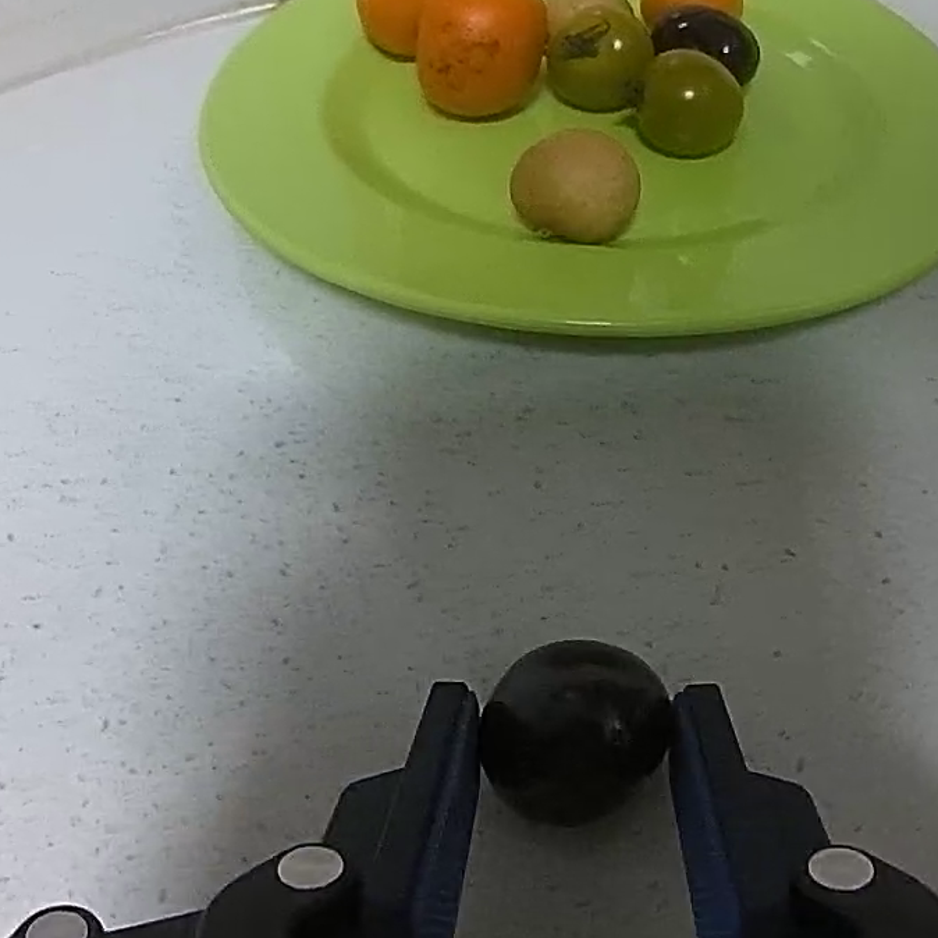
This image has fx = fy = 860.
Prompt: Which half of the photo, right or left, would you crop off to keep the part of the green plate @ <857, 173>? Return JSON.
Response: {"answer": "left"}

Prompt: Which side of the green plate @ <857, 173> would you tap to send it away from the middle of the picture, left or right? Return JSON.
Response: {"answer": "left"}

